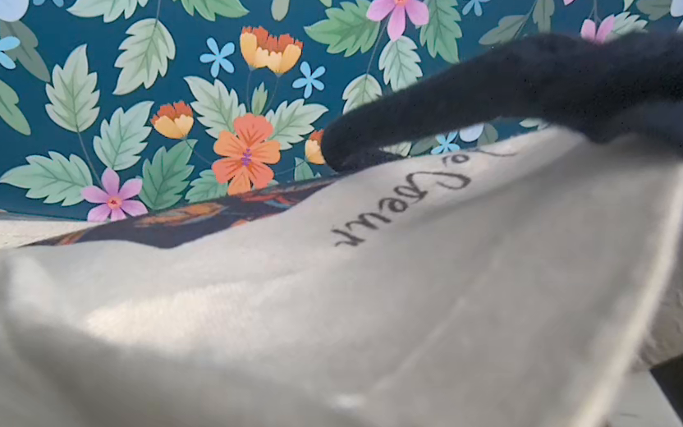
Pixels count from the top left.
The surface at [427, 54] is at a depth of 0.593 m.
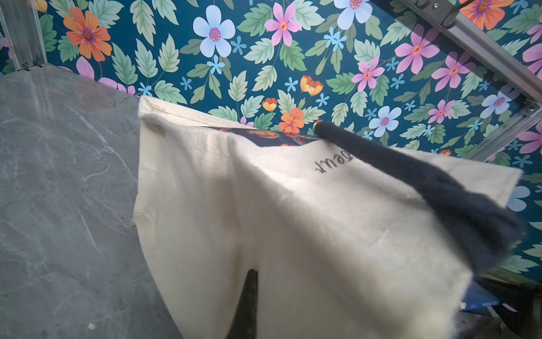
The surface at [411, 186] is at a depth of 0.072 m.
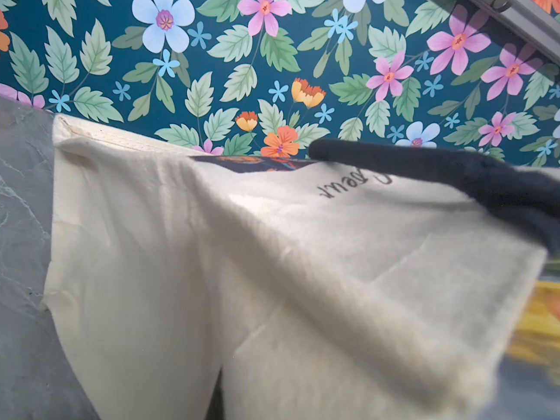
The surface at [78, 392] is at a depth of 0.192 m.
